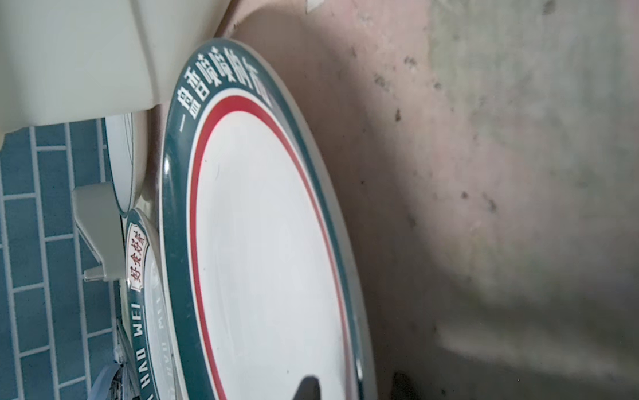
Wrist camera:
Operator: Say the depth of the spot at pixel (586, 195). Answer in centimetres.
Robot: 5.6cm.
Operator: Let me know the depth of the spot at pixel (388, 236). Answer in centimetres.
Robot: 9.4cm.
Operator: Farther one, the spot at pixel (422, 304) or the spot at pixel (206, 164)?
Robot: The spot at pixel (206, 164).
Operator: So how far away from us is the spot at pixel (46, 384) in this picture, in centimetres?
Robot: 64.2cm.
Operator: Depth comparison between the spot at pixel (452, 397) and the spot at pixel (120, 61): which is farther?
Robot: The spot at pixel (120, 61).
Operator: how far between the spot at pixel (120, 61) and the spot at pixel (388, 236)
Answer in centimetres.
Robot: 12.1cm.
